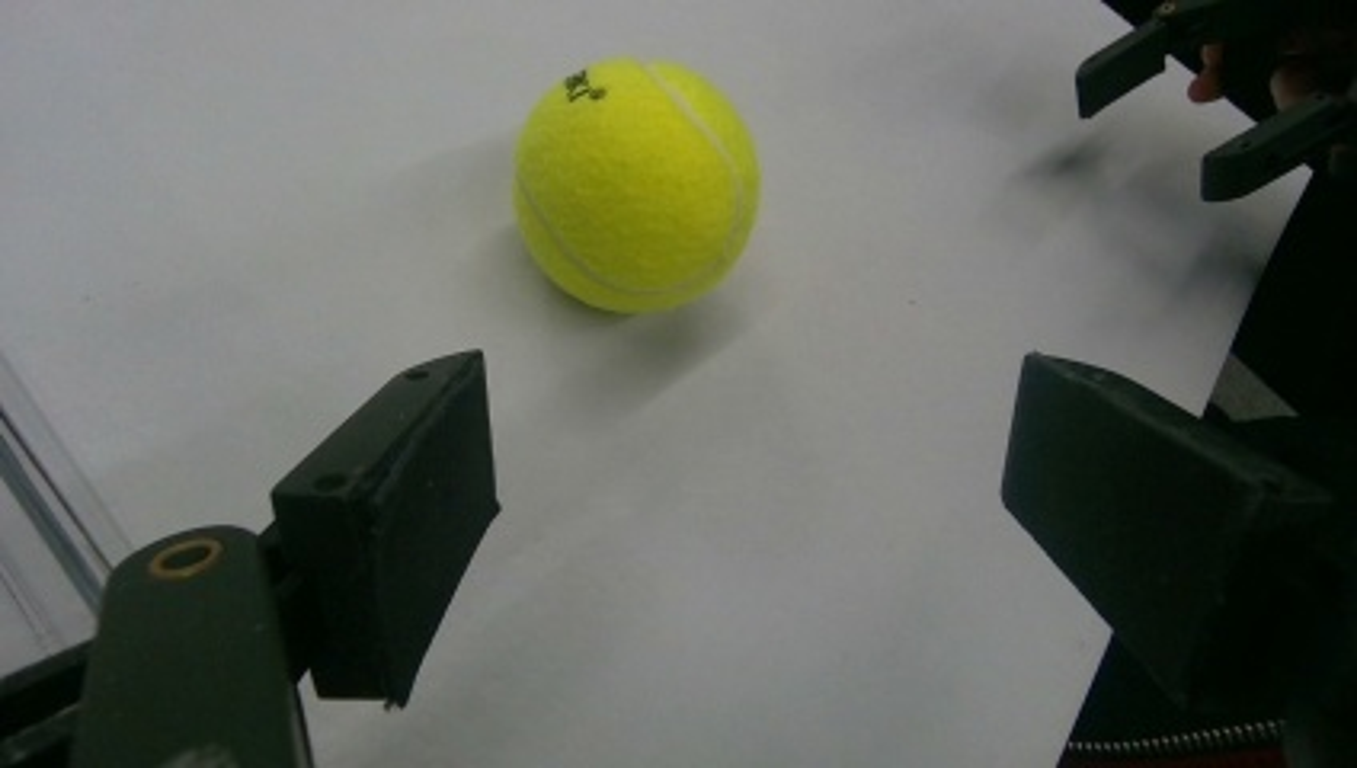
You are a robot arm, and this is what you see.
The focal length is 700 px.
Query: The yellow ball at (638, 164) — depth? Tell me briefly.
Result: The yellow ball at (638, 164) sits 15.8 centimeters from the camera.
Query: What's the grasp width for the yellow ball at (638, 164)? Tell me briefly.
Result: The yellow ball at (638, 164) is roughly 6.0 centimeters across.
